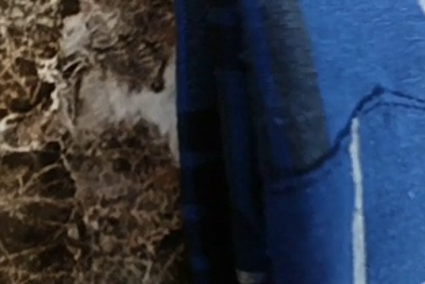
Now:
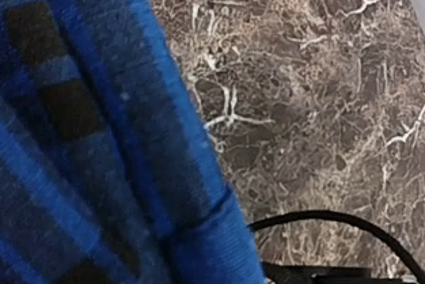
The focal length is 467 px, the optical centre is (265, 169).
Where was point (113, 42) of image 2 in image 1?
moved
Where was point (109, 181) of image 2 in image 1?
moved
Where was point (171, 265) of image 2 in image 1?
moved
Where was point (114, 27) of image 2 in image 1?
moved
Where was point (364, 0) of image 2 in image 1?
out of view
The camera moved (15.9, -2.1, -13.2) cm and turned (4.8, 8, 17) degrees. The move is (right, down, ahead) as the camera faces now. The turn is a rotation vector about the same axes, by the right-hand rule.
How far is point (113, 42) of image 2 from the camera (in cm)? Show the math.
Match in image 1: it moved, so can't triangulate
Depth by eye ≈ 6.9 cm
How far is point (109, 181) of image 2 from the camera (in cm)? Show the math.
Match in image 1: it moved, so can't triangulate
Depth by eye ≈ 7.5 cm
